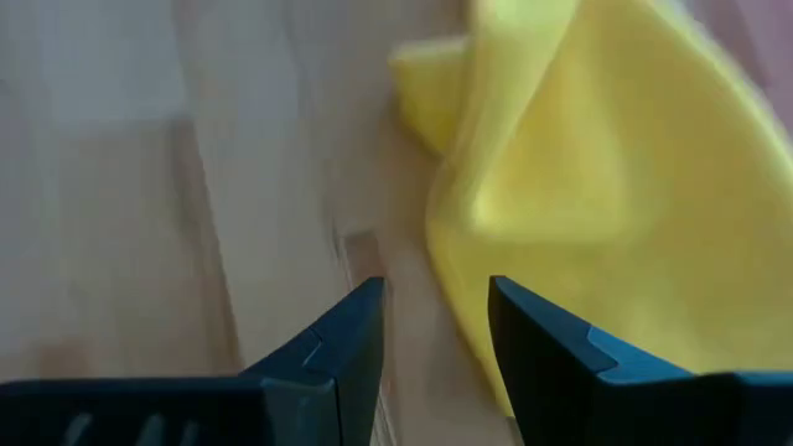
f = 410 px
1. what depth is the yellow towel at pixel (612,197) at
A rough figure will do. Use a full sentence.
From the viewpoint of this photo, the yellow towel is 17 cm away.
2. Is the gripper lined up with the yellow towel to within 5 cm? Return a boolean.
False
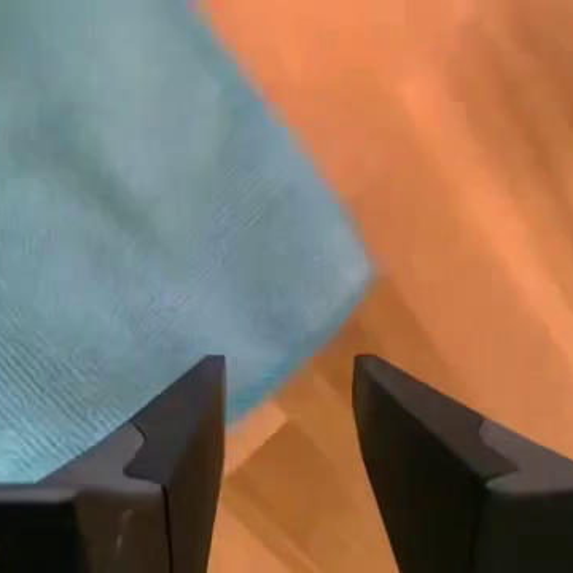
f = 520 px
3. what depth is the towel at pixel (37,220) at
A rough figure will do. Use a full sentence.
From the viewpoint of this photo, the towel is 13 cm away.
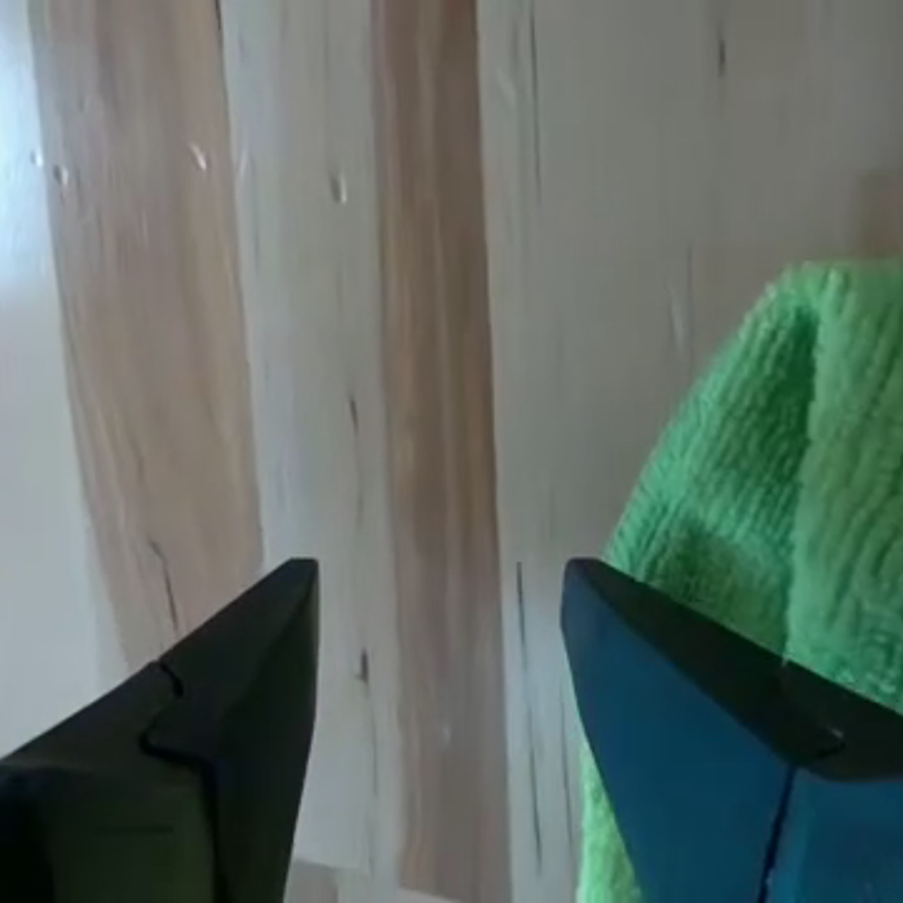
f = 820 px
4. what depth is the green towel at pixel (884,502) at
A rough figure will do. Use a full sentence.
From the viewpoint of this photo, the green towel is 9 cm away.
